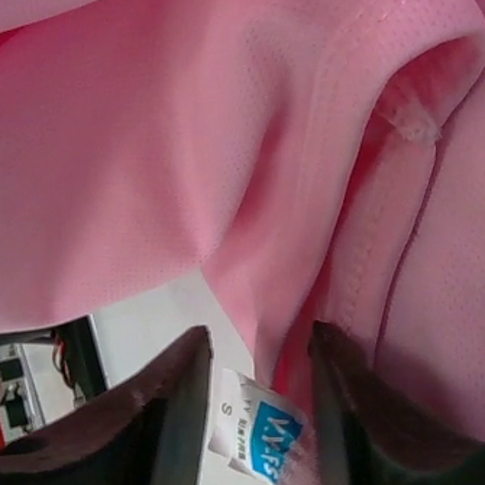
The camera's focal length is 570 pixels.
Robot, is the white neck label at (267, 448) under 0.48 inches from your finger tips? Write 1 for yes and 0 for no. 0
